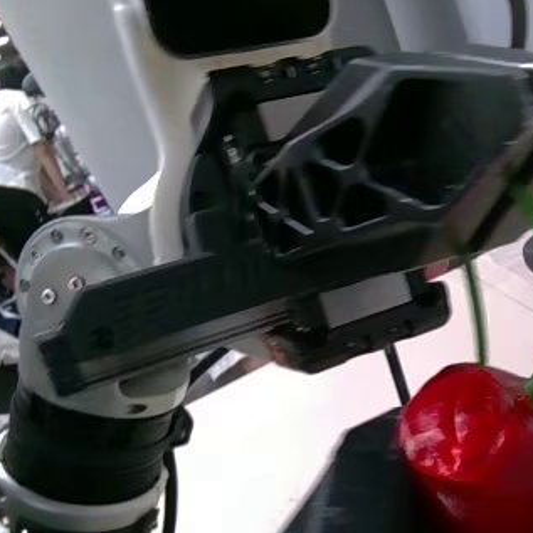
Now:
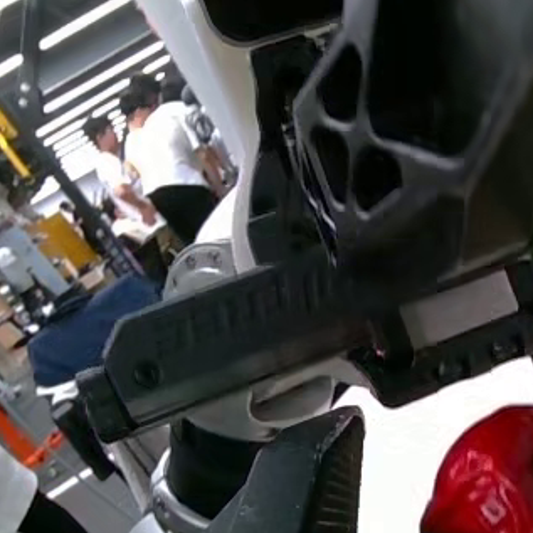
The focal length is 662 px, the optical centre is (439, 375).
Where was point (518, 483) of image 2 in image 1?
moved
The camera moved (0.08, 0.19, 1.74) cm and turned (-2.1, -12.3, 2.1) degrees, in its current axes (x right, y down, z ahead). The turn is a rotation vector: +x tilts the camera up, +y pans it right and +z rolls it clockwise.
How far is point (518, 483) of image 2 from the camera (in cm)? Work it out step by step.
In image 1: it moved, so can't triangulate
Depth ≈ 7.4 cm
